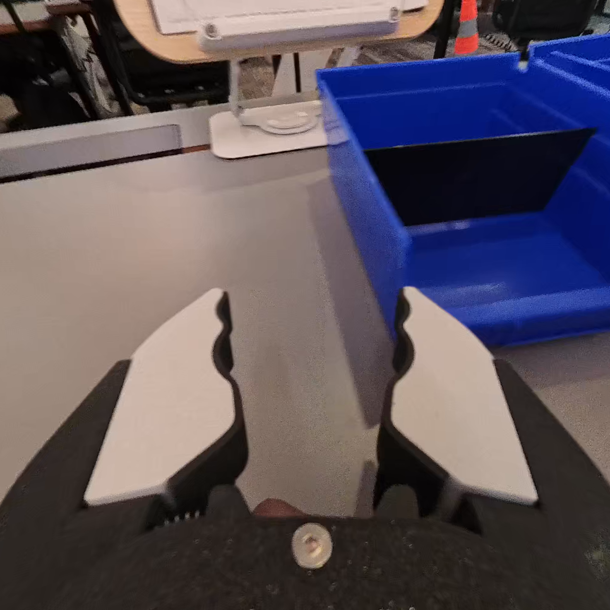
Q: Which has the lower depth value, the spot at (585, 140) or the spot at (67, 413)? Answer in a sentence.
A: Measured from the camera, the closer of the spot at (585, 140) and the spot at (67, 413) is the spot at (67, 413).
Q: Which is the closer of the two, the spot at (354, 411) or the spot at (110, 97)? Answer in a sentence.
A: Weighing the spot at (354, 411) against the spot at (110, 97) for camera distance, the nearer is the spot at (354, 411).
Q: Quick one: depth of the spot at (559, 377)? No need to be exact. Answer in a sentence.
A: The spot at (559, 377) lies at roughly 21cm from the camera.
Q: In this picture, how far from the camera is the spot at (441, 115)? No need to be exact. Answer in a sentence.
A: In this image, the depth of the spot at (441, 115) is roughly 37cm.
